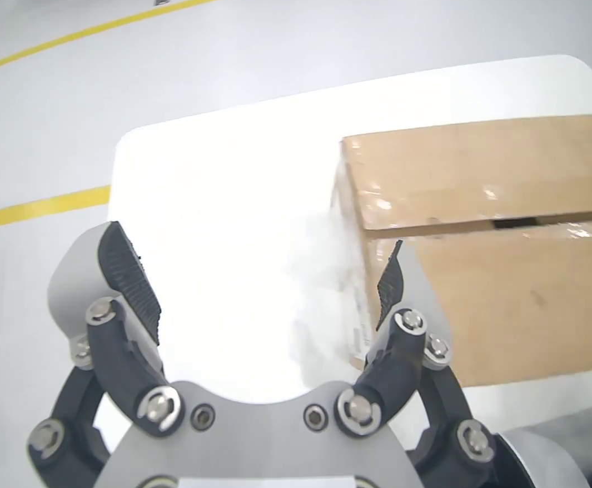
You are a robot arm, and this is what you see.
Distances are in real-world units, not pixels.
the spot at pixel 293,78 to the spot at pixel 469,258 straight line = 144.5 centimeters.
distance camera to the spot at pixel 499,254 = 24.1 centimeters.
the spot at pixel 338,122 distance to camera = 48.9 centimeters.
the spot at pixel 471,133 depth from viewpoint = 28.0 centimeters.
the spot at pixel 53,0 / the spot at pixel 471,133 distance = 337.4 centimeters.
the spot at pixel 469,258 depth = 24.1 centimeters.
estimated depth of the spot at pixel 15,5 = 181.0 centimeters.
